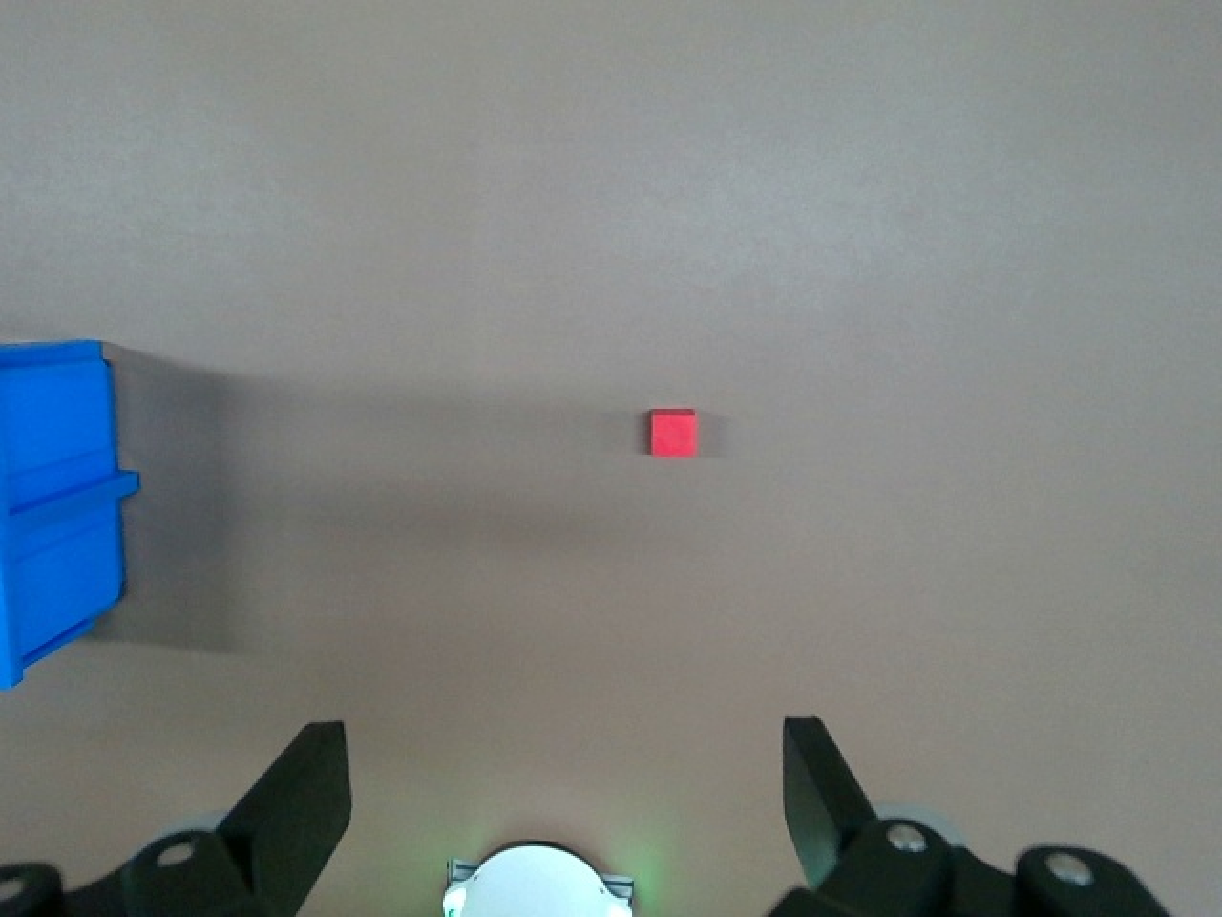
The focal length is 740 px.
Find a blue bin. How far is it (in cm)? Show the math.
Position in the image: (65, 486)
Opposite edges: (69, 342), (69, 640)
Size in pixels = 640 - 342 = 298 px
Actual size ~ 25.0 cm
Depth = focal length * actual size / size in pixels = 740 * 25.0 / 298 = 62.1 cm
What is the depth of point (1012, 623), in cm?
65.9
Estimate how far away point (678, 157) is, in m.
0.58
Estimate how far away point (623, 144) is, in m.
0.58
